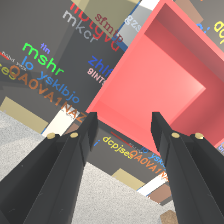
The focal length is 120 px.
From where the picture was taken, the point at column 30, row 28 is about 0.18 meters away.
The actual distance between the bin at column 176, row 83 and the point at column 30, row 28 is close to 0.23 meters.
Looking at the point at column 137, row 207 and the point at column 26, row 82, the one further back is the point at column 137, row 207.
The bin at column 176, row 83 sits 0.19 meters from the camera.
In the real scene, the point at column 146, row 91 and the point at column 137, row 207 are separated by 1.87 meters, point to point.
